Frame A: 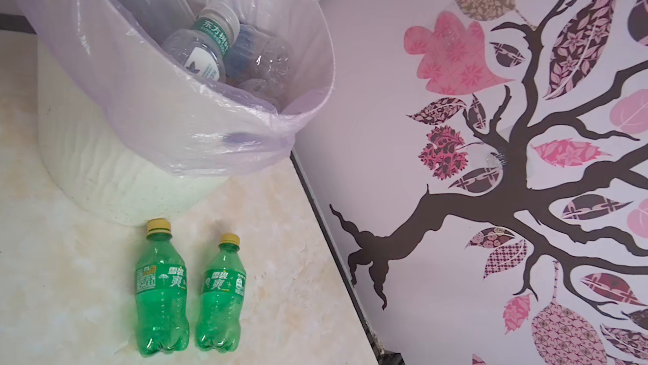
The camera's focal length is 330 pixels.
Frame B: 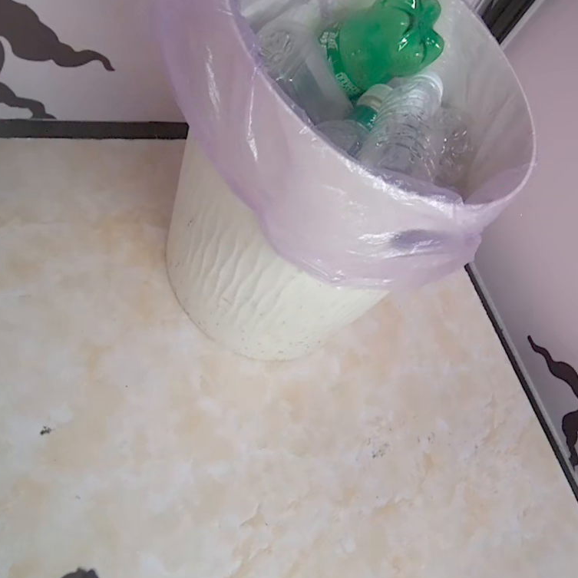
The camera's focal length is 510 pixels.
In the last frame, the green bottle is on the right.
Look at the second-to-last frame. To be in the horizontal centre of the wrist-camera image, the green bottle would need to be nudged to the right.
